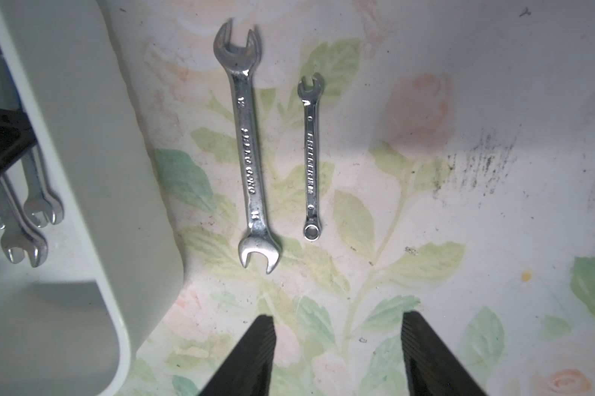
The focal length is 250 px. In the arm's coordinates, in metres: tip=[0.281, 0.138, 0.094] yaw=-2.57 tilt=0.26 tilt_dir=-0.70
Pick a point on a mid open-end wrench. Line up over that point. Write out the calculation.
Mid open-end wrench: pixel (239, 60)
Going straight down, the gripper lands at: (341, 229)
Error right in the picture ~ -0.062 m
Error up in the picture ~ 0.101 m
Picture right, in the arm's axes = (cos(yaw), sin(yaw)) = (cos(-2.57), sin(-2.57)) = (-0.841, -0.541)
Picture up, in the arm's axes = (-sin(yaw), cos(yaw)) = (0.541, -0.841)
Move = error right * picture right + error up * picture up = -0.062 * (-0.841, -0.541) + 0.101 * (0.541, -0.841) = (0.107, -0.051) m
New position = tip + move = (0.281, 0.138) + (0.107, -0.051) = (0.388, 0.087) m
Length of the move = sqrt(0.107**2 + (-0.051)**2) = 0.119 m
Lined up before moving (within 0.02 m)? 0.119 >= 0.02, so no
